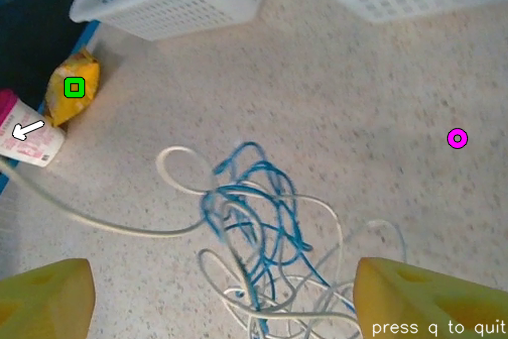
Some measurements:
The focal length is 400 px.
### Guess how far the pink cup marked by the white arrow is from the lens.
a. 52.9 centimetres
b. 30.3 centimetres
a. 52.9 centimetres

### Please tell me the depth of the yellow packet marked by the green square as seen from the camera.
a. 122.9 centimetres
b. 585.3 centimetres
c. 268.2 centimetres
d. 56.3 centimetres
d. 56.3 centimetres

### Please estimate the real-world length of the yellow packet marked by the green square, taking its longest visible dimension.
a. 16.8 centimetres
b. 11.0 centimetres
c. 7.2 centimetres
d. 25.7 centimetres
b. 11.0 centimetres

